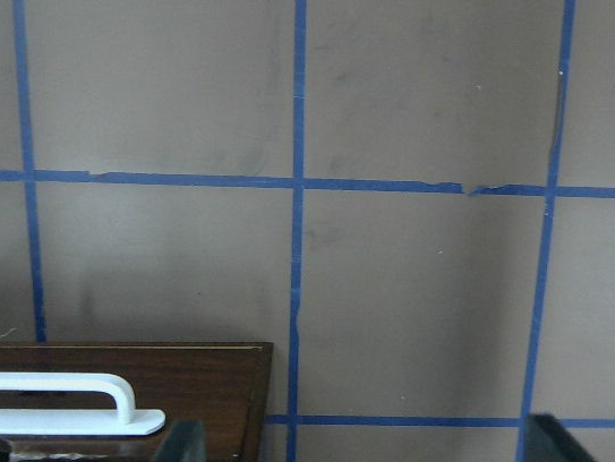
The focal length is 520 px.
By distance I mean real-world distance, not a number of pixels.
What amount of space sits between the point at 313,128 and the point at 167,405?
0.263 m

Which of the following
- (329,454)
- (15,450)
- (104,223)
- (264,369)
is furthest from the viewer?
(329,454)

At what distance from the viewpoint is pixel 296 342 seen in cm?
51.6

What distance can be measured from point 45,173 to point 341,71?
28.4cm

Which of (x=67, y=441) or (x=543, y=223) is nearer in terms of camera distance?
(x=67, y=441)

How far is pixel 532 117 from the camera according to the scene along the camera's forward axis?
475 millimetres

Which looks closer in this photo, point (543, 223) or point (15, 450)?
point (15, 450)

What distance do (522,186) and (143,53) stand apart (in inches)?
14.40

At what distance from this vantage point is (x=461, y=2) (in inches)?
17.98

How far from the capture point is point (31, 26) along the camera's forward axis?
1.513 feet

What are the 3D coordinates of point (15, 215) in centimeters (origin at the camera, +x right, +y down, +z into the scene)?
(-27.0, -1.4, 49.2)

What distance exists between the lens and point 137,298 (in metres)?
0.506

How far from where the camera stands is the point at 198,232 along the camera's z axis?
0.495 metres

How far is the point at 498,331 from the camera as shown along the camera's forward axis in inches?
20.22

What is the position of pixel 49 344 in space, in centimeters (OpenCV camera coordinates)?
(-24.5, 10.8, 50.3)

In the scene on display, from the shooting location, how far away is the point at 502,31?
46.1 cm

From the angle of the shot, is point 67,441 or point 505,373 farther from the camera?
point 505,373

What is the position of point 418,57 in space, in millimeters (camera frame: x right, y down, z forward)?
(99, -156, 465)

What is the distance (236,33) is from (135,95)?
0.346 ft

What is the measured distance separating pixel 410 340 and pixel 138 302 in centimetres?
26.7

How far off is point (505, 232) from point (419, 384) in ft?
0.570

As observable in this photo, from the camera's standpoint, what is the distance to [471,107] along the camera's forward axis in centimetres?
47.3

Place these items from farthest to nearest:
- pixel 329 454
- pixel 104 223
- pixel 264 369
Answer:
pixel 329 454
pixel 104 223
pixel 264 369
